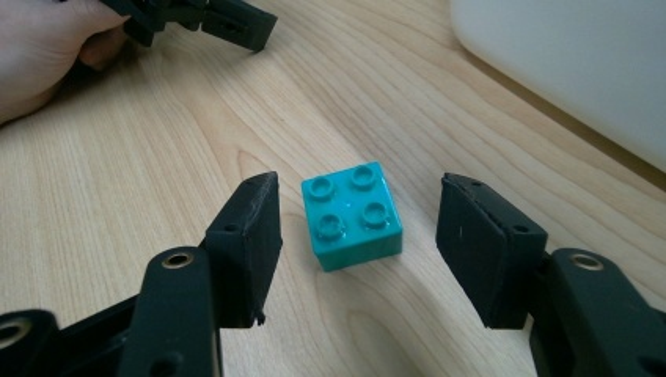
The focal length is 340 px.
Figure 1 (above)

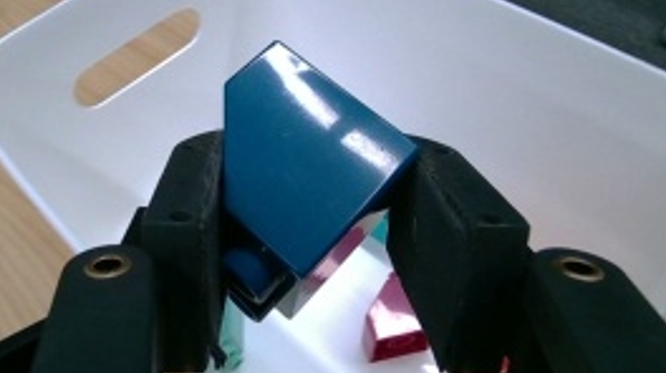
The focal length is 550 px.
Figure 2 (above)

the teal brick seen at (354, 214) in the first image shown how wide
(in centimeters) 3.1 centimetres
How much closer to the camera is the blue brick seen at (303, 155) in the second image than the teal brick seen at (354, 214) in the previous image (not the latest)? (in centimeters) 2.8 centimetres
